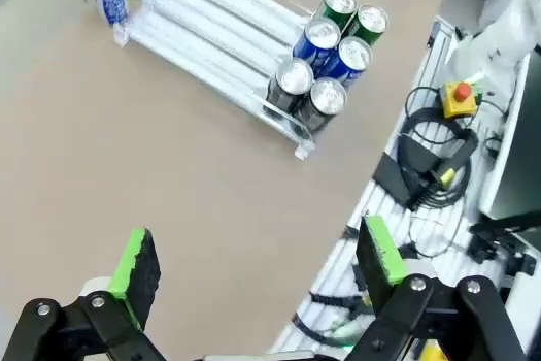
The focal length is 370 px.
**In a coordinate system for this image where y increases upward, would the Pepsi can at <322, 35> get a lower y value than the silver-topped can at <326, 101>?**
no

**Taking the top-left corner as the origin, which would have the maximum y pixel coordinate, the Pepsi can at <322, 35> or the silver-topped can at <326, 101>?**
the silver-topped can

